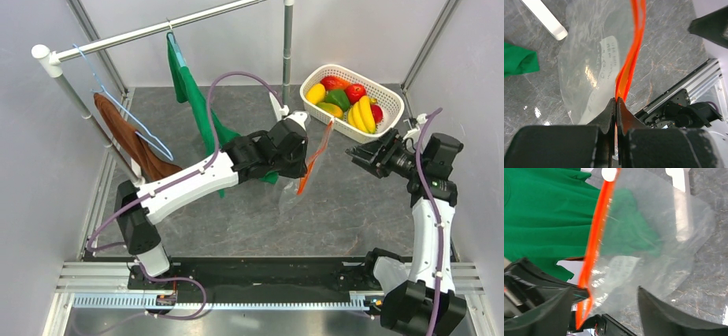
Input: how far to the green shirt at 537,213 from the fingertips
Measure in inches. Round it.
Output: Roughly 17 in
